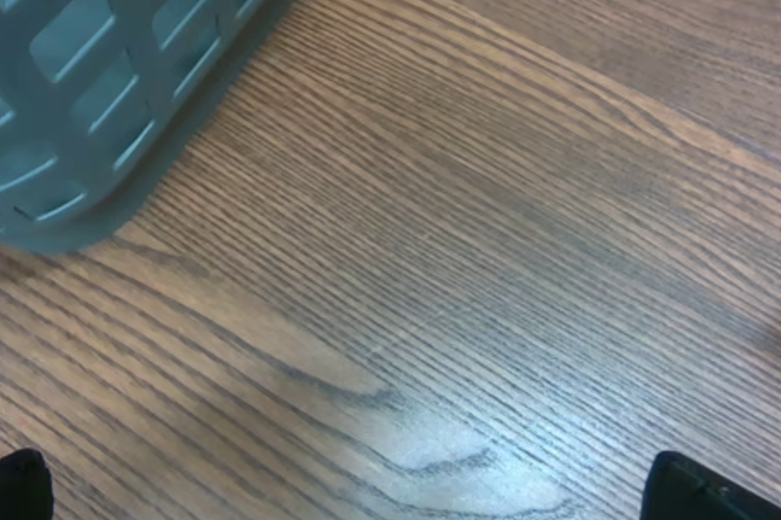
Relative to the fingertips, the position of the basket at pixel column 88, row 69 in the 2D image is higher.
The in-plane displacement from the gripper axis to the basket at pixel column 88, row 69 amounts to 5.7 cm to the left and 6.0 cm up.
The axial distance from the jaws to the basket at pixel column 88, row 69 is 6.5 cm.
